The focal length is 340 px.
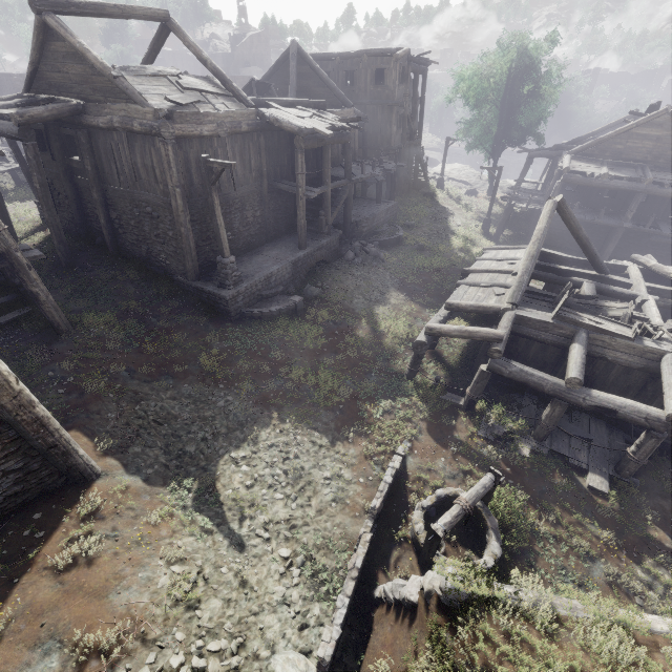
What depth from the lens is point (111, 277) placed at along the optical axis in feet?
47.3

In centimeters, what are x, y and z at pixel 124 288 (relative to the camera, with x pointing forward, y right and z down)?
(1427, -898, -203)

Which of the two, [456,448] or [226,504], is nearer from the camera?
[226,504]

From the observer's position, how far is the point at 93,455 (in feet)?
25.3

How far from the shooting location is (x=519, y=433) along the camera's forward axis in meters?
11.1

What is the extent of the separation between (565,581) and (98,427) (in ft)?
38.3

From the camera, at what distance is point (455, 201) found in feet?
106

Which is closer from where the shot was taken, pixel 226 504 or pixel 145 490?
pixel 145 490

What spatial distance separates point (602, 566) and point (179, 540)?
982 centimetres

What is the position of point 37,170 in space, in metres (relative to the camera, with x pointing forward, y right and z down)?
(12.57, -11.18, -6.19)

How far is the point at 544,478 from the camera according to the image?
9.93 meters

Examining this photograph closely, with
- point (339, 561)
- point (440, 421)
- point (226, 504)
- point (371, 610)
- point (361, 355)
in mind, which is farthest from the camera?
point (361, 355)

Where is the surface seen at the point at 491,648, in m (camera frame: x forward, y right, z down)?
(4.43, 2.06, 4.12)

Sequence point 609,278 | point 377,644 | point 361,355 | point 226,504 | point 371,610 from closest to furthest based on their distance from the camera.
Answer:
1. point 377,644
2. point 371,610
3. point 226,504
4. point 361,355
5. point 609,278

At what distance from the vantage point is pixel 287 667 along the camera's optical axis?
565cm

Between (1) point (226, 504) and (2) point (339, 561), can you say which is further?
(1) point (226, 504)

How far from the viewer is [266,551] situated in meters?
7.66

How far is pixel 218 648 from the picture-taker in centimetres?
538

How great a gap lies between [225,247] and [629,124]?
2647cm

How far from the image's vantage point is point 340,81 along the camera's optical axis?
82.3 ft

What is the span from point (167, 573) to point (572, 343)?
12.3m

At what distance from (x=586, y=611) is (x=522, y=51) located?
38277 mm

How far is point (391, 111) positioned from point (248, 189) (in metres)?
15.3
